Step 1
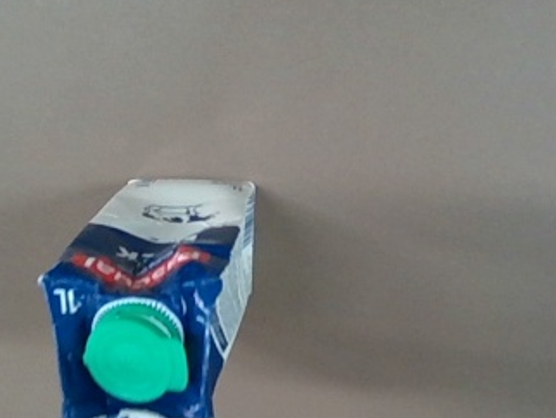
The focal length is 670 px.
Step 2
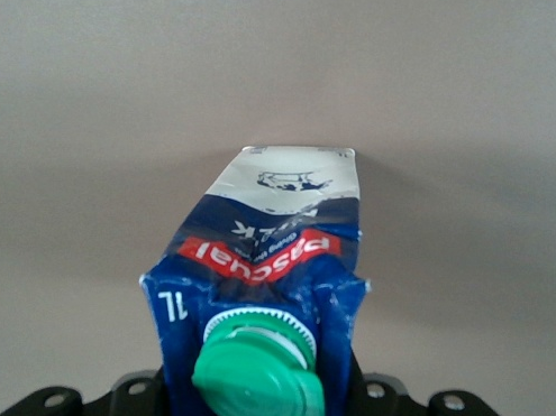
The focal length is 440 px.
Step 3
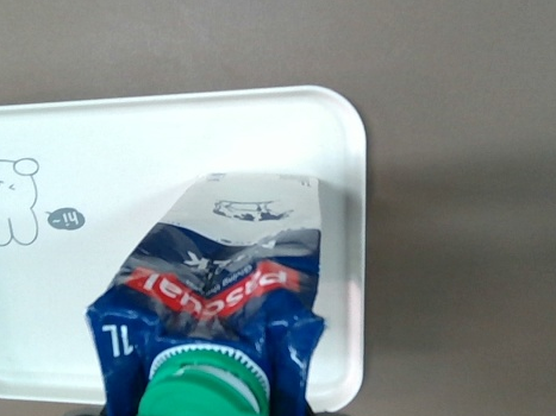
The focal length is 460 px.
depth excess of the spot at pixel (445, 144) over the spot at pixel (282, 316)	18 cm
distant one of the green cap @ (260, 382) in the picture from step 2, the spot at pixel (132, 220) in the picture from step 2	the spot at pixel (132, 220) in the picture from step 2
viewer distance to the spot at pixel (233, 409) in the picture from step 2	11 cm
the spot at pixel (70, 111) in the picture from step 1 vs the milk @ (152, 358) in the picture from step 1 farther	the spot at pixel (70, 111) in the picture from step 1
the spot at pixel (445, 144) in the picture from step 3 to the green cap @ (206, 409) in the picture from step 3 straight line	23 cm
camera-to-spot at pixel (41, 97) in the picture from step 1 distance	39 cm
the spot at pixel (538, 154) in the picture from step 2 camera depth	27 cm
